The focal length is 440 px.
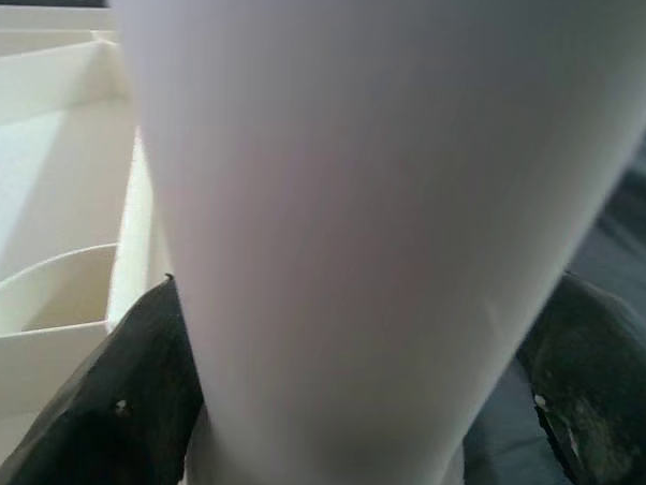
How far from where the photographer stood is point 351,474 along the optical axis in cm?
6.1

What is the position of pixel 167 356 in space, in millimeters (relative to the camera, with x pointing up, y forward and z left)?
(-17, 64, 23)

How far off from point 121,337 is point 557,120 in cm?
6.3

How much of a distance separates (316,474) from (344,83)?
5.2 cm

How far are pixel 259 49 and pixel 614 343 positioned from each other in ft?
0.20

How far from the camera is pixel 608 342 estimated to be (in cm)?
6.3

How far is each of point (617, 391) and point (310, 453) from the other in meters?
0.04

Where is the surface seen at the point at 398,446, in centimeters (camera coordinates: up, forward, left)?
(-2.8, 6.0, -1.0)

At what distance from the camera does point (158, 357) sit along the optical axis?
6.3 centimetres

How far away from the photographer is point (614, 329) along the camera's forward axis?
0.205ft

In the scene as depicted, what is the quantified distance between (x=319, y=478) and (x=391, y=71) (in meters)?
0.05

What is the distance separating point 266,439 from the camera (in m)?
0.06

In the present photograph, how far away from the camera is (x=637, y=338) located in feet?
0.20

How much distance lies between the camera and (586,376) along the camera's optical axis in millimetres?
65

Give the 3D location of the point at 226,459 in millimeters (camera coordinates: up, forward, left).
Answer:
(-33, 67, 15)

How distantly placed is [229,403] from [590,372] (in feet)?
0.18

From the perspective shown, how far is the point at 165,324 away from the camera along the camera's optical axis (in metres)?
0.07

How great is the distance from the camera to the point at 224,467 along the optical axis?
6.8 cm
